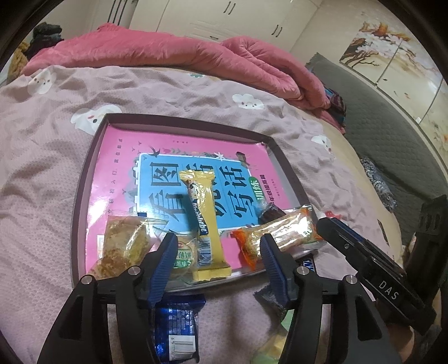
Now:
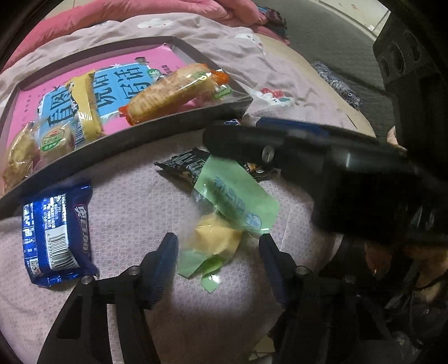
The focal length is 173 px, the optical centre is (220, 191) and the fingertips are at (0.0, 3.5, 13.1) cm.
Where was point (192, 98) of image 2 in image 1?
[293, 247]
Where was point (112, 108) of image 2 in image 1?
[223, 222]
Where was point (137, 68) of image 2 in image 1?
[240, 170]
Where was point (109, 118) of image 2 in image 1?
[221, 234]
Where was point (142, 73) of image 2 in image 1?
[244, 180]
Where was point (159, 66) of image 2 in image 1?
[258, 175]
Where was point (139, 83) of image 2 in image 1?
[243, 195]
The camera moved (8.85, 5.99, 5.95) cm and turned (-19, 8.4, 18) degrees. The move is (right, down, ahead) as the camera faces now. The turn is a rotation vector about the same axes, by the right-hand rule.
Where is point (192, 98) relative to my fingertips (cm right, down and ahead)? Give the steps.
Match in image 1: (293, 247)
Lens distortion: too large to triangulate
Estimated depth ≈ 13.7 cm
Right of the camera ≈ -2.5 cm
Down from the camera ≈ -8.3 cm
From the fingertips = (right, down, depth) − fingertips = (-2.5, -8.3, 13.7) − (0.0, 3.5, 13.1) = (-2.5, -11.8, 0.6) cm
Between the fingers? no
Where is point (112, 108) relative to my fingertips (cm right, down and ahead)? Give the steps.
Match in image 1: (223, 222)
Lens distortion: too large to triangulate
Estimated depth ≈ 14.1 cm
Right of the camera ≈ -11.5 cm
Down from the camera ≈ -8.8 cm
From the fingertips = (right, down, depth) − fingertips = (-11.5, -8.8, 14.1) − (0.0, 3.5, 13.1) = (-11.5, -12.3, 1.0) cm
Between the fingers? no
